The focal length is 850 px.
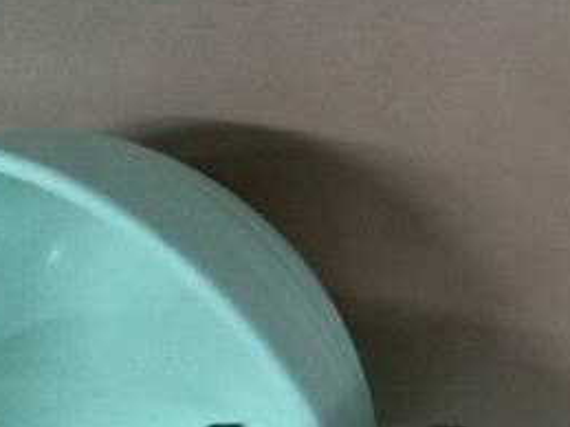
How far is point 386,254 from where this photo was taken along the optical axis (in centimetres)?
17.9

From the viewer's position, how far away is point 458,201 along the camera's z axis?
0.550 feet

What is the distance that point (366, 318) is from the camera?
7.39 inches

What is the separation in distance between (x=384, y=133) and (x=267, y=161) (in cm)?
2.7

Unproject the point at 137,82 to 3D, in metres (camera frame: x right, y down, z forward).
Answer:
(-0.031, -0.028, 0.188)

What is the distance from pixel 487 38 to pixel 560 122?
0.021 m

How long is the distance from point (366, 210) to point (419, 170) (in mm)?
15

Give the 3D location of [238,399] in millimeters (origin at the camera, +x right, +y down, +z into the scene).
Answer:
(-10, 43, 206)

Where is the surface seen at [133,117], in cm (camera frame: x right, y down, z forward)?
(-3.3, -2.1, 19.2)

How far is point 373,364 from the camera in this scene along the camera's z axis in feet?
0.630

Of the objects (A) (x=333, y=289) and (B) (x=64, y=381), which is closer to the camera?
(A) (x=333, y=289)

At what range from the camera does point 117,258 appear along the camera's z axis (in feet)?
0.676

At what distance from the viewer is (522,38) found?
0.150m

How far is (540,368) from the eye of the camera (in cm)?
17.5

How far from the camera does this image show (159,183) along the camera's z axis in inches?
5.48

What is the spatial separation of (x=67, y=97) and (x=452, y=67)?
0.089 meters

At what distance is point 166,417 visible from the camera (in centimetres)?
21.8

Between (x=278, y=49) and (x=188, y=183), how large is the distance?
40mm

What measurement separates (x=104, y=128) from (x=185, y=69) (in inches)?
1.07
